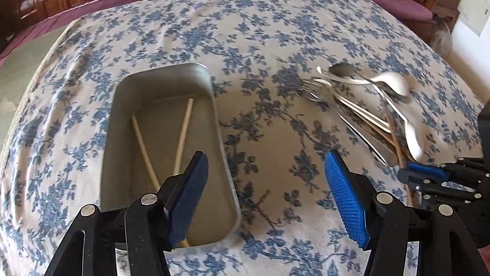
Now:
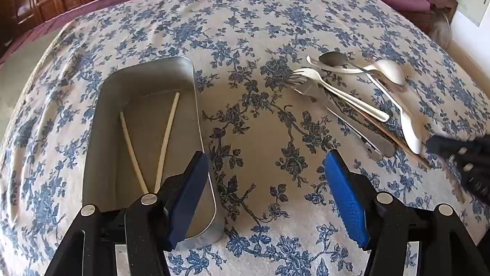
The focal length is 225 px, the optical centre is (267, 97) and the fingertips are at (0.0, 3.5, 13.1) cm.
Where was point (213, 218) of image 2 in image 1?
[235, 224]
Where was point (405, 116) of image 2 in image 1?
[409, 127]
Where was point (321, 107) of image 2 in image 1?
[331, 116]
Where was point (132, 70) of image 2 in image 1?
[146, 75]
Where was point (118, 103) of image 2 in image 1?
[130, 107]
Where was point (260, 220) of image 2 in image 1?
[275, 225]
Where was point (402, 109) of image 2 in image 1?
[406, 119]
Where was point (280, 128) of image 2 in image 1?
[292, 136]
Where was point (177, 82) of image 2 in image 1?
[191, 89]
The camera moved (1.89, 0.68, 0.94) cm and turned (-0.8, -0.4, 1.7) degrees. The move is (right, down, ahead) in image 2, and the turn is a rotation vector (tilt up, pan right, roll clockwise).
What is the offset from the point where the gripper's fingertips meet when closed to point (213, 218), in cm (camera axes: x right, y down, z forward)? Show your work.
In image 1: (235, 224)
Lens distortion: too large to triangulate
Depth ≈ 13.5 cm
Right of the camera ≈ -3.7 cm
Down from the camera ≈ 8.2 cm
Offset = (right, down, depth) - fingertips = (-3.7, 8.2, 13.5) - (0.0, 3.5, 13.1) = (-3.7, 4.7, 0.4) cm
Between the fingers? no
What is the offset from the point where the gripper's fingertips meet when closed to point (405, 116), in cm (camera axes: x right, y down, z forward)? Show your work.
In image 1: (409, 127)
Lens distortion: too large to triangulate
Depth ≈ 24.7 cm
Right of the camera ≈ 17.6 cm
Down from the camera ≈ 2.5 cm
Offset = (right, down, depth) - fingertips = (17.6, 2.5, 24.7) - (0.0, 3.5, 13.1) = (17.6, -1.0, 11.6) cm
Between the fingers? no
